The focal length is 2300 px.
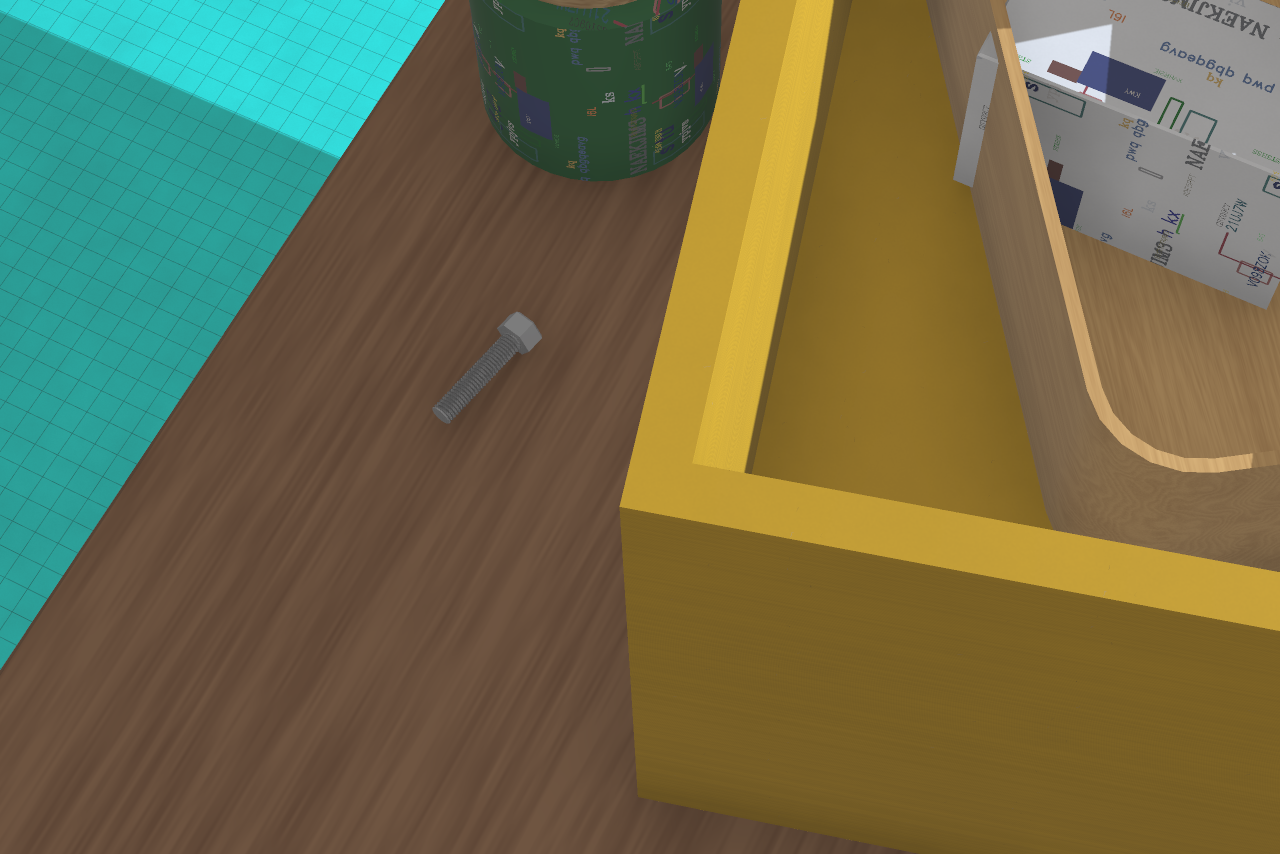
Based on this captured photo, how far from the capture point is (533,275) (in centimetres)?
80.1

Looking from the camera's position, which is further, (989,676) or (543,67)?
(543,67)

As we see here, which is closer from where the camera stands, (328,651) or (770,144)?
(770,144)

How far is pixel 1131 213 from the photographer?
773 millimetres

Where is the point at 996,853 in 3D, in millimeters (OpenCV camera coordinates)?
(107, 128, 690)

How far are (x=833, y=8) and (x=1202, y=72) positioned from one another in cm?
12.0

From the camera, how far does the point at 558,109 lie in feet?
2.54

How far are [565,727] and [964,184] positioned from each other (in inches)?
9.52

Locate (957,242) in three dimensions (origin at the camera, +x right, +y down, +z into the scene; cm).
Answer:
(11.0, -6.4, 80.0)

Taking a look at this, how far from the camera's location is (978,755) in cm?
61.7

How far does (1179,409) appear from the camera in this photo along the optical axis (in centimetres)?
76.7

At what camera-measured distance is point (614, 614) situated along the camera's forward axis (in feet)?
2.44

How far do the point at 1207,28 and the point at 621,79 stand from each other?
0.19m

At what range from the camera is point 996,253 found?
779 millimetres

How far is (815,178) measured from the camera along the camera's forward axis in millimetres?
813

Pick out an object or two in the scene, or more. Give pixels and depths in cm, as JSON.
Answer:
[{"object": "bolt", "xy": [489, 364], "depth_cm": 77.5}]

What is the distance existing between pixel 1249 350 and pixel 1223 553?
87 millimetres

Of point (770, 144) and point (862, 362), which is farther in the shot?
point (862, 362)
